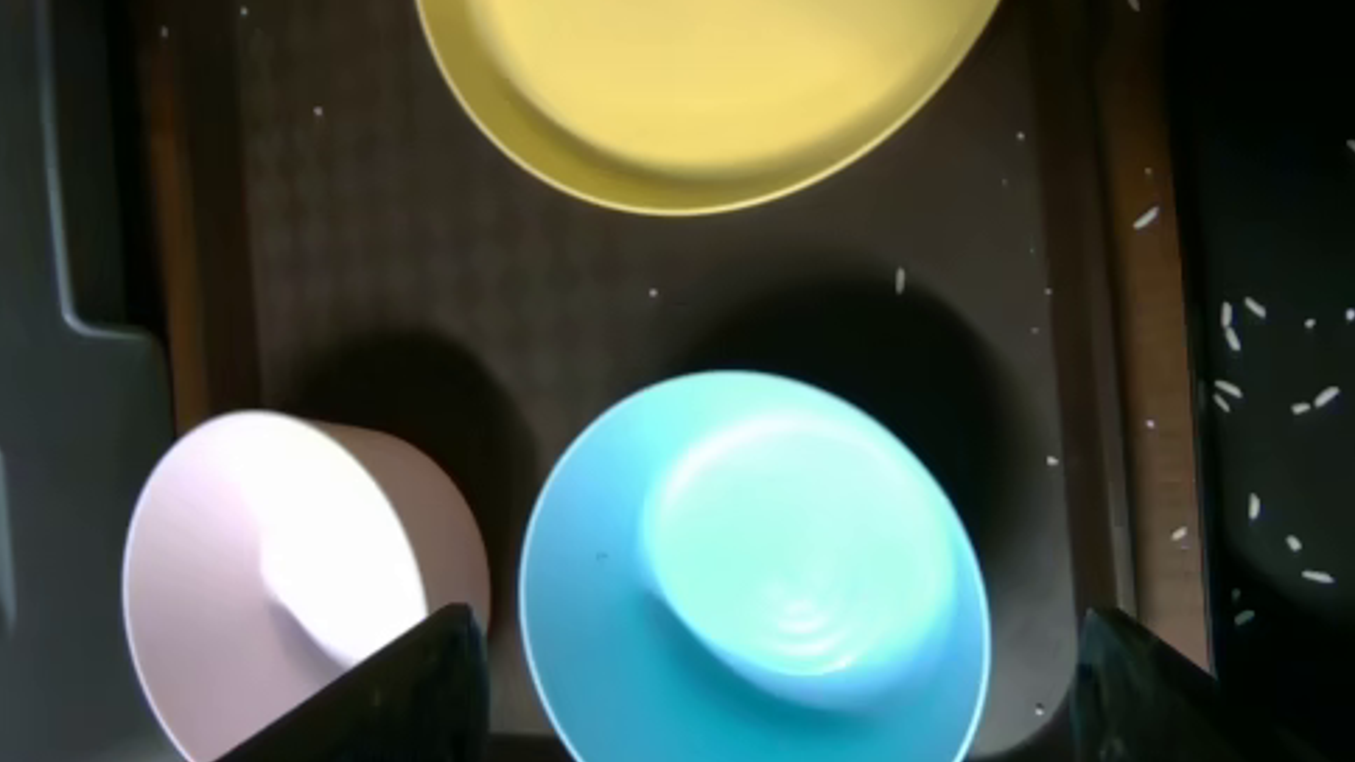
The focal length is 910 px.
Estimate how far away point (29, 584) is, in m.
0.29
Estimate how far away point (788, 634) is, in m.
0.26
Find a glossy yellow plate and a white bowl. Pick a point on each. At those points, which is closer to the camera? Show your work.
Glossy yellow plate: at (706, 12), depth ≈ 26.4 cm
White bowl: at (303, 544), depth ≈ 31.3 cm
Comparison: 26.4 < 31.3
Answer: glossy yellow plate
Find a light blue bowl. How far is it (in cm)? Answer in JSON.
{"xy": [757, 614], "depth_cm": 26.4}
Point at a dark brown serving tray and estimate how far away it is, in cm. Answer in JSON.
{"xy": [421, 301], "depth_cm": 30.1}
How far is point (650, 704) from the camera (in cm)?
25.2
